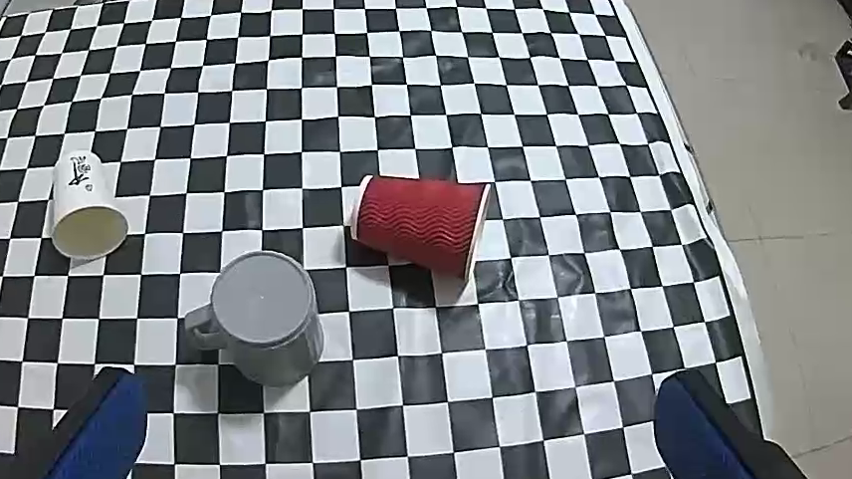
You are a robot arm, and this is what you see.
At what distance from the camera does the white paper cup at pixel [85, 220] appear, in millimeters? 515 millimeters.
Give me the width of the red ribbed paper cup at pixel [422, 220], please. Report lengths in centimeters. 7.3 centimeters.
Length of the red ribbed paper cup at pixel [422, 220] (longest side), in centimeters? 11.0 centimeters.
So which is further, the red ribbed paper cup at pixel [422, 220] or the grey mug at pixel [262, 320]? The red ribbed paper cup.
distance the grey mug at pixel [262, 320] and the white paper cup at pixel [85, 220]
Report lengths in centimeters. 21.9 centimeters.
